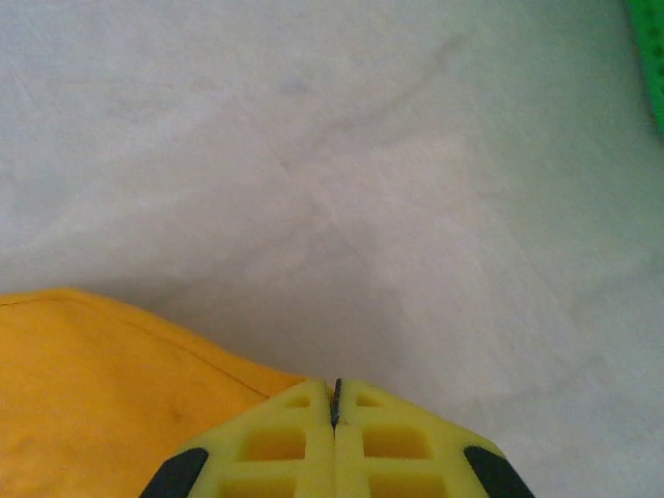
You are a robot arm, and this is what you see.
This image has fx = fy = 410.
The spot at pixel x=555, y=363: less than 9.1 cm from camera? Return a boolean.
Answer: False
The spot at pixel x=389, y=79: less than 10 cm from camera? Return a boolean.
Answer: False
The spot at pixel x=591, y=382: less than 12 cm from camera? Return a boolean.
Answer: False
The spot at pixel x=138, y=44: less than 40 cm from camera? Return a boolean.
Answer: True
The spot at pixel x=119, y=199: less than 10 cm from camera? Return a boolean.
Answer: False
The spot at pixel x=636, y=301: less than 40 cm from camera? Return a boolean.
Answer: True
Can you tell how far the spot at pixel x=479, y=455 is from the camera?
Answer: Roughly 6.0 cm.
